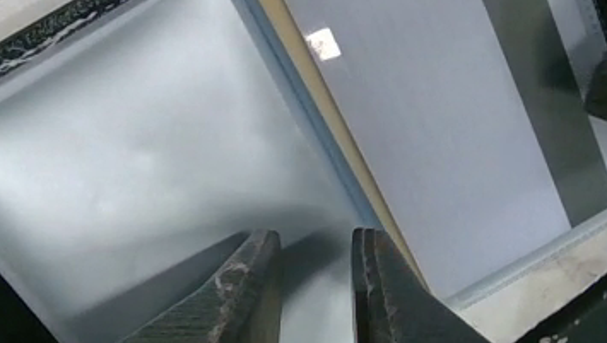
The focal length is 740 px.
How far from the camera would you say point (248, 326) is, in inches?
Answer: 4.2
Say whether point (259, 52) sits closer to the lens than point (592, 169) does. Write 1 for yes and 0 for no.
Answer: 1
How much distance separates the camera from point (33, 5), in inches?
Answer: 5.1
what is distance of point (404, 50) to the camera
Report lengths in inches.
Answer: 5.7
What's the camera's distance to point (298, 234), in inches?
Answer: 5.9
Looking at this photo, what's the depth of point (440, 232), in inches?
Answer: 6.3
